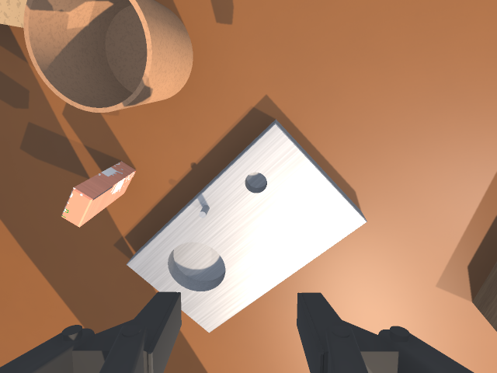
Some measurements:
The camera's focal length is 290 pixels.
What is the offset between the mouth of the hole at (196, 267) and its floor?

12 millimeters

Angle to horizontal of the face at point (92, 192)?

90 degrees

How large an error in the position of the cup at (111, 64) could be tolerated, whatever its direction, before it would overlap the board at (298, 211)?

56 millimeters

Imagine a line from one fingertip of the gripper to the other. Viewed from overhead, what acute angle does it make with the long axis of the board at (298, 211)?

45 degrees

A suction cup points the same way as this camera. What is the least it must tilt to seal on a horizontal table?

22 degrees

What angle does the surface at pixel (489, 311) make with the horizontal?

90 degrees

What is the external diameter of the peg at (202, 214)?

5 millimeters

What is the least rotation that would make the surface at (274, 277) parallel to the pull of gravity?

90 degrees

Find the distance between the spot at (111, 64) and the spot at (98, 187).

78 millimeters

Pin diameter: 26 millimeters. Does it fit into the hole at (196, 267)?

Yes

